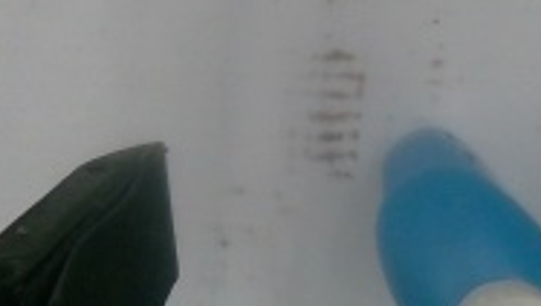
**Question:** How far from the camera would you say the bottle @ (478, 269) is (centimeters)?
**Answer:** 17.7 centimeters

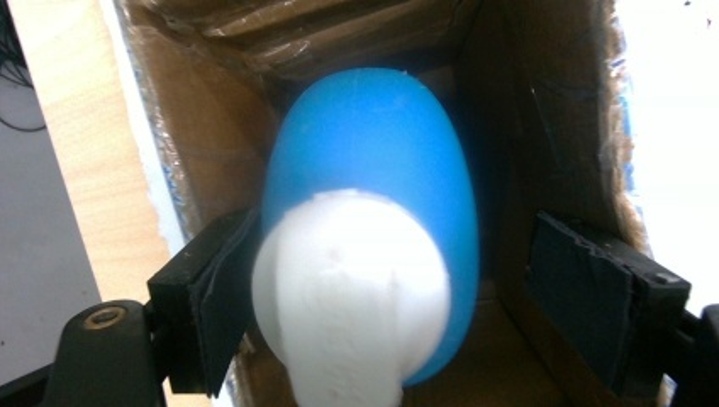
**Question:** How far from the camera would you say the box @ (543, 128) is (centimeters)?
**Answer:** 10.8 centimeters

